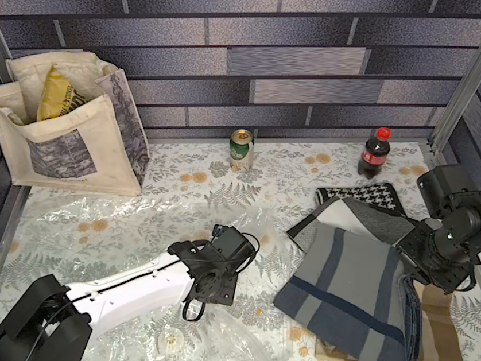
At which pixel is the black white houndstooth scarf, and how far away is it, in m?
(384, 195), 1.059 m
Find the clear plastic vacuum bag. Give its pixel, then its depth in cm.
(227, 350), 85.6 cm
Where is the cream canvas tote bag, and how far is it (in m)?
(99, 147), 1.008 m
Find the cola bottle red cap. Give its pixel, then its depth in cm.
(372, 160), 109.2 cm
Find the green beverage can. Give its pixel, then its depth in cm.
(243, 140), 108.8 cm
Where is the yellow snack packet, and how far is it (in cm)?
(57, 97), 99.7 cm
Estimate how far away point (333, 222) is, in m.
0.995
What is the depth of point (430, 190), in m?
0.597
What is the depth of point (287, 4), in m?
0.963
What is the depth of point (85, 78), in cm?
109.0
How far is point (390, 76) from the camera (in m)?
1.118
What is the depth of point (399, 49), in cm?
105.1
